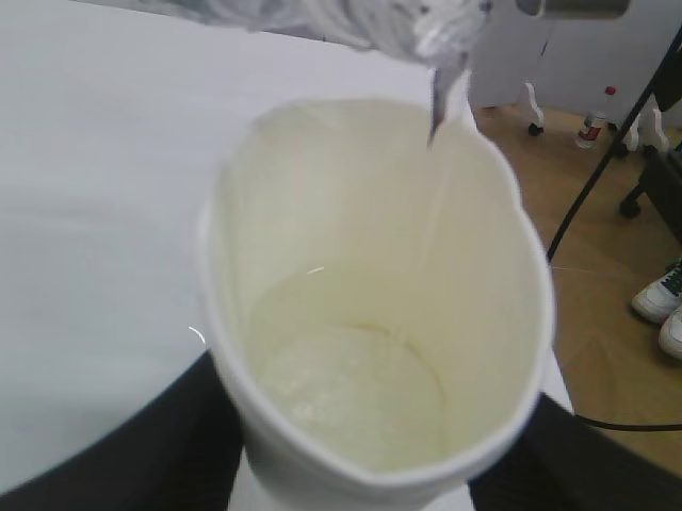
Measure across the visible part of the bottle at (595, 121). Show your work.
Physical span ≈ 23.8 cm
Edge pixels: (580, 146), (615, 89)
Span in the image = √((615 − 580)² + (146 − 89)²) = 67 px
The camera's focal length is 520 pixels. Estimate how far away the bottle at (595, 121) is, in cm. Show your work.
Depth = focal length × physical span ÷ span in the image = 520 × 23.8 ÷ 67 = 184.7 cm
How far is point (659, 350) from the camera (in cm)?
118.6
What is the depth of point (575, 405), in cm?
104.5
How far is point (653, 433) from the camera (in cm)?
101.7
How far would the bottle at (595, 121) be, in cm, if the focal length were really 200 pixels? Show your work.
Depth = focal length × physical span ÷ span in the image = 200 × 23.8 ÷ 67 = 71.0 cm
